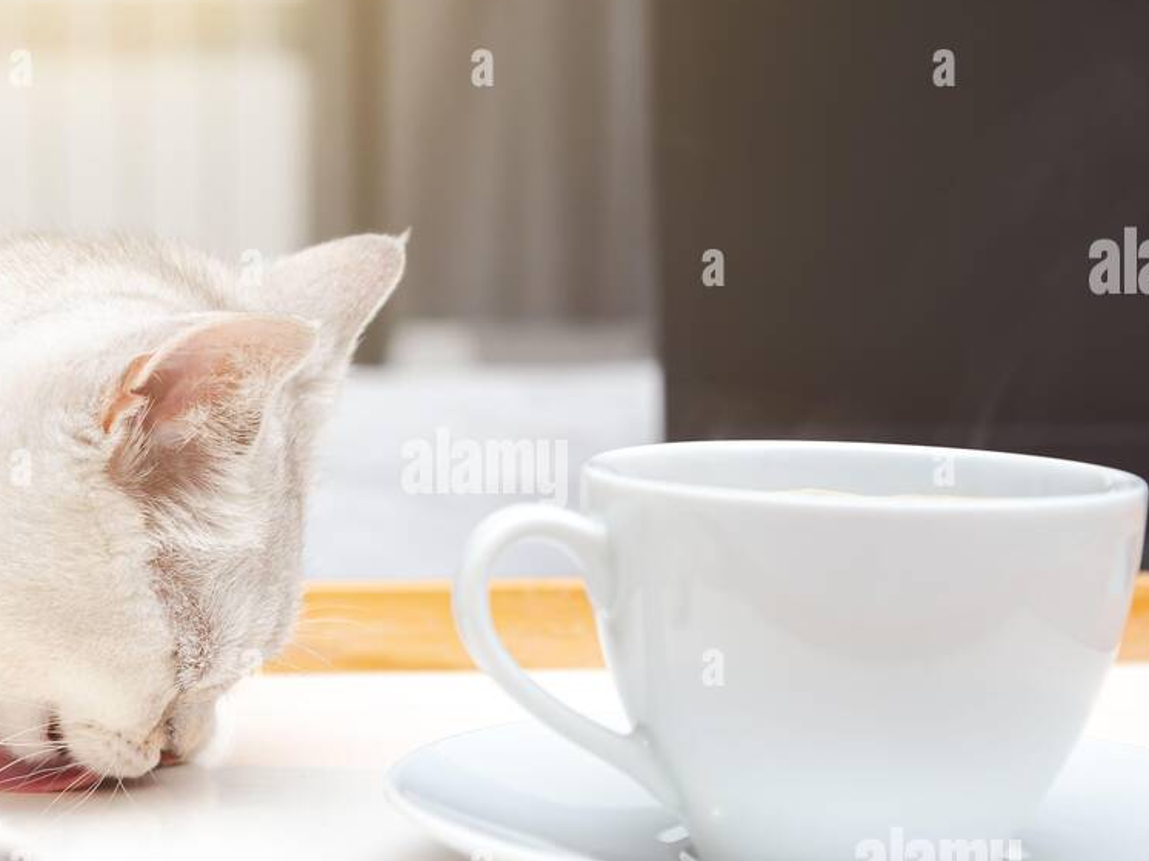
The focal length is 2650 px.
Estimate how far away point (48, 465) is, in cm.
55.0
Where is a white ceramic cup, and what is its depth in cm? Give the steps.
Position in the image: (832, 638)
Edges: (466, 638), (1122, 632)
Size in pixels = sqrt((1122 - 466)^2 + (638 - 632)^2) = 656 px
Real size ≈ 10.9 cm
Depth = focal length * real size / size in pixels = 2650 * 10.9 / 656 = 44.0 cm
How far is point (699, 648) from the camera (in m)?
0.44
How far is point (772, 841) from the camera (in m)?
0.45
